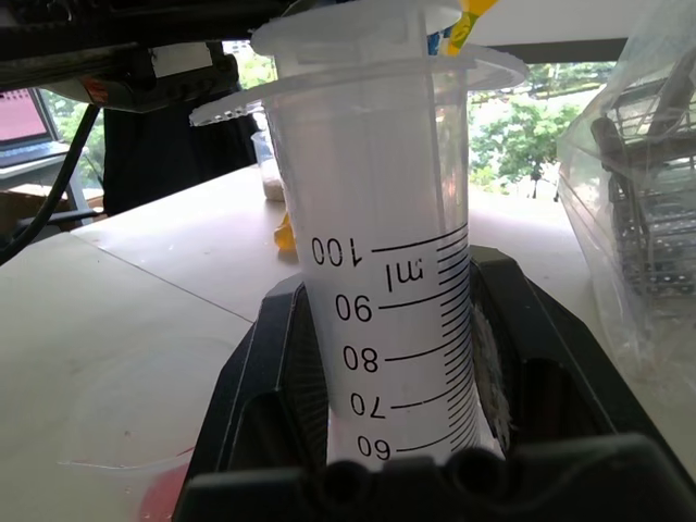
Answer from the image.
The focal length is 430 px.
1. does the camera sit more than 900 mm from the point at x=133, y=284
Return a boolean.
False
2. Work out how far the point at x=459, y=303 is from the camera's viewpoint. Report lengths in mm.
80 mm.
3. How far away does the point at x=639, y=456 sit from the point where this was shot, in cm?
5.4 cm.
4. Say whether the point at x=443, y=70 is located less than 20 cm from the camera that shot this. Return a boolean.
True
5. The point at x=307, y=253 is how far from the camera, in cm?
7.8 cm.
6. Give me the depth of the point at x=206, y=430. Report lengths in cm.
6.2 cm.
